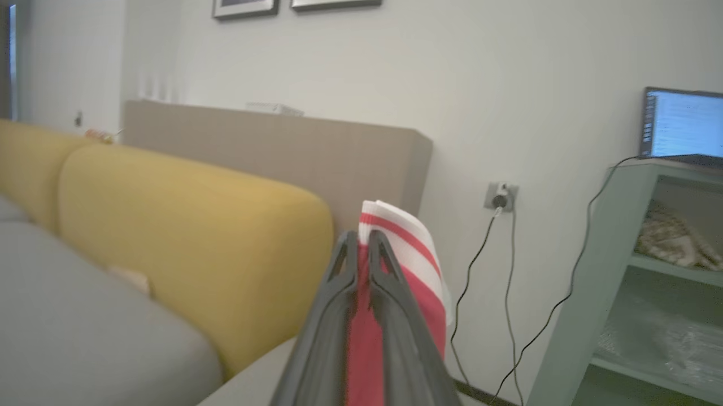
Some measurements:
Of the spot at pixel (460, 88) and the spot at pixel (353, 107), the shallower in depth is the spot at pixel (460, 88).
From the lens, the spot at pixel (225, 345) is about 663 millimetres away.
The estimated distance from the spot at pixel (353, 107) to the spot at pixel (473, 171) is 536 millimetres.
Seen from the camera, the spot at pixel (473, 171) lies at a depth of 971 millimetres.
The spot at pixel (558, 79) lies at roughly 838 millimetres from the camera.
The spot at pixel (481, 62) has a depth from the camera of 922 millimetres.
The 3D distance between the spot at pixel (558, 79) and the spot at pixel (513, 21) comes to 242 millimetres.
